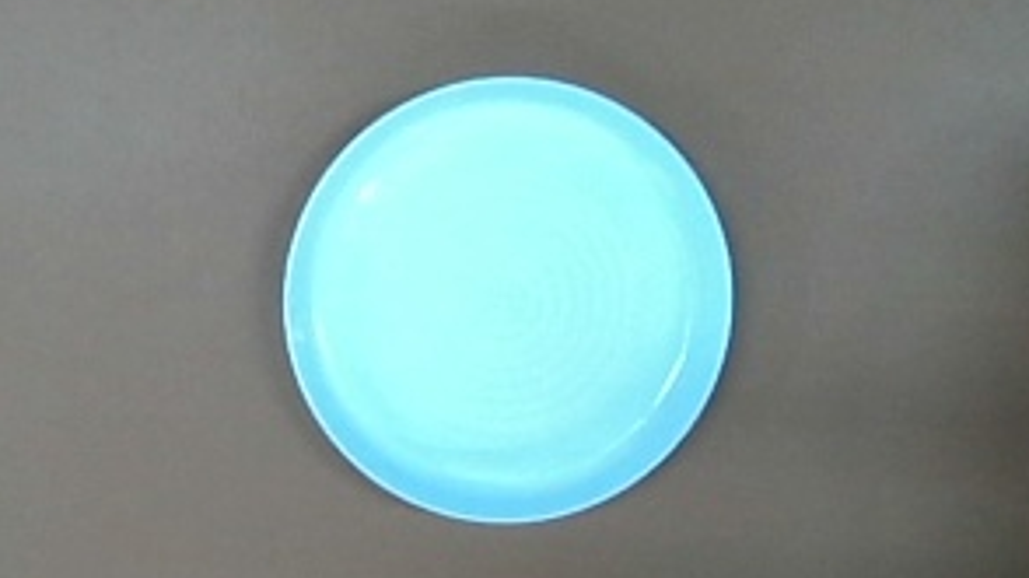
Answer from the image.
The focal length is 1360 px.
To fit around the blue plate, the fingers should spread 19 centimeters.
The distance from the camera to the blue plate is 58 centimeters.
